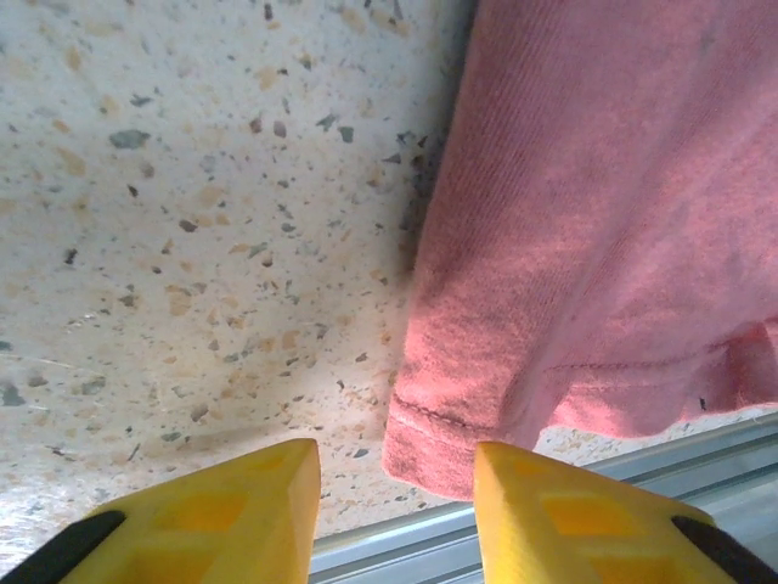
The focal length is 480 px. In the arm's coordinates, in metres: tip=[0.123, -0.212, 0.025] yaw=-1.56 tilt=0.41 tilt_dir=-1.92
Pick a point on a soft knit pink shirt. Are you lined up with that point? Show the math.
Soft knit pink shirt: at (598, 262)
Spot straight below the gripper: (367, 404)
Gap right in the image: about 0.045 m
Gap up in the image: about 0.033 m
Image right, in the arm's axes = (cos(yaw), sin(yaw)) = (cos(-1.56), sin(-1.56)) = (0.011, -1.000)
Image up, in the arm's axes = (-sin(yaw), cos(yaw)) = (1.000, 0.011)
Move = gap right * image right + gap up * image up = 0.045 * (0.011, -1.000) + 0.033 * (1.000, 0.011) = (0.033, -0.045) m
New position = tip + move = (0.123, -0.212) + (0.033, -0.045) = (0.156, -0.257) m
Distance to move = sqrt(0.033^2 + (-0.045)^2) = 0.056 m
Lined up (within 0.02 m)? 0.056 >= 0.02, so no
